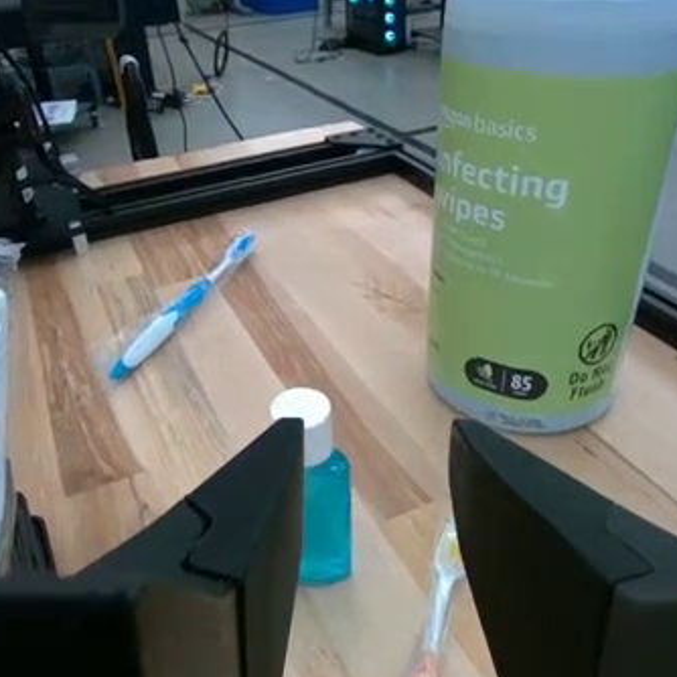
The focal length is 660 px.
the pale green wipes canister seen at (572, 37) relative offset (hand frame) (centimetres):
right: 8.4, then up: 7.3, then forward: 16.6
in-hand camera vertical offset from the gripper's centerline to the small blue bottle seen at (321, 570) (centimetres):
down: 13.5
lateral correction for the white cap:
left
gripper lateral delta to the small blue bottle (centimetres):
left: 0.7
